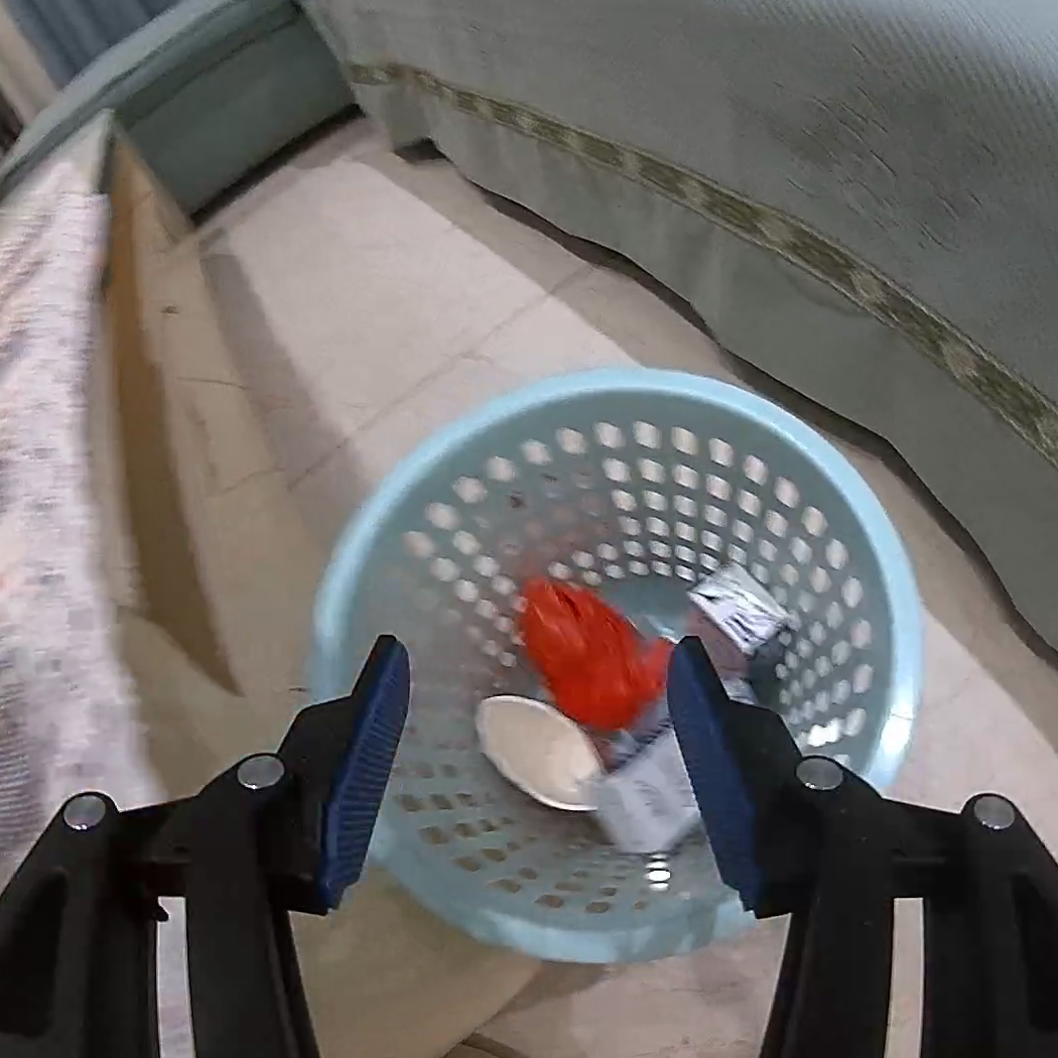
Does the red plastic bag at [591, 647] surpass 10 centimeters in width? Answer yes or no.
No.
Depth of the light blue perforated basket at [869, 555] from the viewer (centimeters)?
I'd say 24.1 centimeters.
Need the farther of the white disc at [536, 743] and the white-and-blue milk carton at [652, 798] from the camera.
The white disc, by depth.
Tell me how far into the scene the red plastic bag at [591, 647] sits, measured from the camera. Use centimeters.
It's about 39.5 centimeters away.
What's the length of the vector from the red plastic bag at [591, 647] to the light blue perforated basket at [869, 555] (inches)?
Estimated: 7.9 inches.
